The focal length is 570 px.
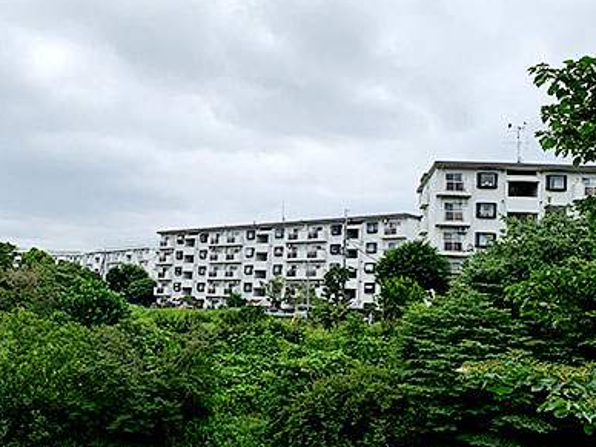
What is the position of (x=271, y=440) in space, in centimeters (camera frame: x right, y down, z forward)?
(-41, 321, 827)

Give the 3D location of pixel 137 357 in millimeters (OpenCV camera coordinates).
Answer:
(-2334, 1938, 7949)

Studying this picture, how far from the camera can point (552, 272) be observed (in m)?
2.94

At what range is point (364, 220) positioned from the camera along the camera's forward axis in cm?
5610

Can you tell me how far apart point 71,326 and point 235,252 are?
54858 millimetres

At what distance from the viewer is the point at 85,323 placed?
16.8 m

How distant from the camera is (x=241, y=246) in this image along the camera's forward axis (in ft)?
207

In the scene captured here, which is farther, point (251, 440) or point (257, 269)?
point (257, 269)

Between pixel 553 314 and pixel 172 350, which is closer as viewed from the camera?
pixel 553 314

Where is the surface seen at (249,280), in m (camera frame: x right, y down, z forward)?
(-5.46, 6.29, 61.96)

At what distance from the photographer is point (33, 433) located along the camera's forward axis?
295 inches

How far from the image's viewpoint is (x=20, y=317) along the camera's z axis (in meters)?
8.76

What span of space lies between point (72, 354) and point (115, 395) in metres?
1.05

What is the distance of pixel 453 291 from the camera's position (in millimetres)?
8898

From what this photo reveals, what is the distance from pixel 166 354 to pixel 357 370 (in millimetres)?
2785

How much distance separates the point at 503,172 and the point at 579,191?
14.6 feet

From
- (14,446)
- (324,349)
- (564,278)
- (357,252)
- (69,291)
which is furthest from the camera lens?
(357,252)

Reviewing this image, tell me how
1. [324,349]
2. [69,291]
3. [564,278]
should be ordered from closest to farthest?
[564,278] < [324,349] < [69,291]

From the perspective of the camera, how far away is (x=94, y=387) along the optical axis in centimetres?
759

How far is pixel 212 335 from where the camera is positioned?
30.5ft

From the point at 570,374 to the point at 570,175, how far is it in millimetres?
37906

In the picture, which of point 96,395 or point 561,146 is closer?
point 561,146

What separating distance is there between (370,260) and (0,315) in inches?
1817
